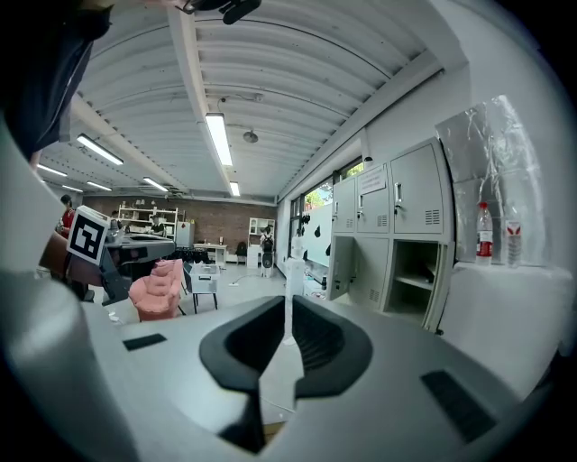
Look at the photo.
Input: is the spot at pixel [198, 133] further away than 0.75 metres from cam
Output: Yep
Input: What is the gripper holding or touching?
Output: The gripper has a white, translucent object between its black fingers.
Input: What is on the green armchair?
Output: The armchair is pink, not green, and nothing is clearly visible on it.
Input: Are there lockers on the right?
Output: Yes, there are grey lockers on the right.
Input: How far away does the spot at pixel [279, 231] sit from the point where this was shot?
Output: Roughly 5.11 metres from the viewpoint.
